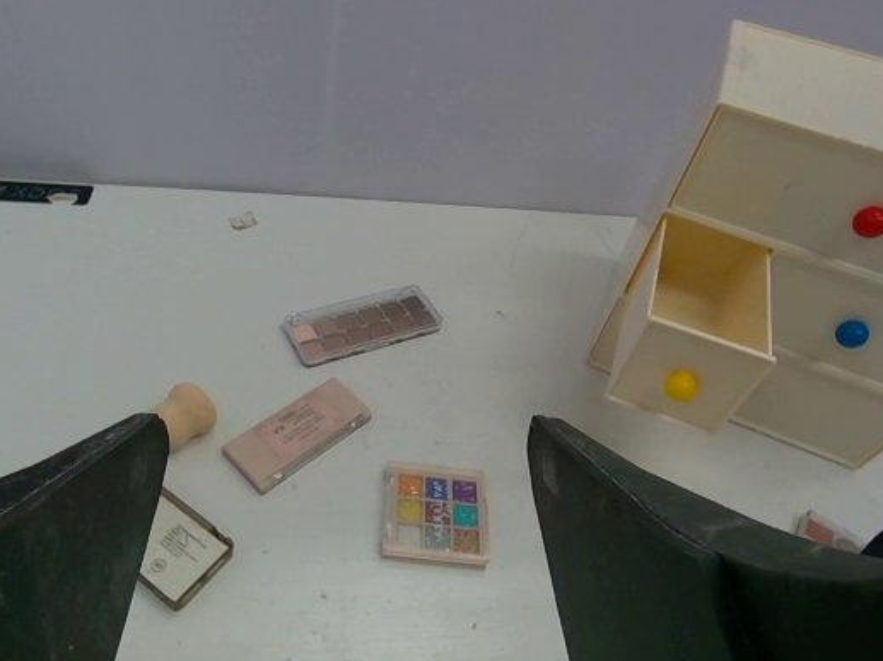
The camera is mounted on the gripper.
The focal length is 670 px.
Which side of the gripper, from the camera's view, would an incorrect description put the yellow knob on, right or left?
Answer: left
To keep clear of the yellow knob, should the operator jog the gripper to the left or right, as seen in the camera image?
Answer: left
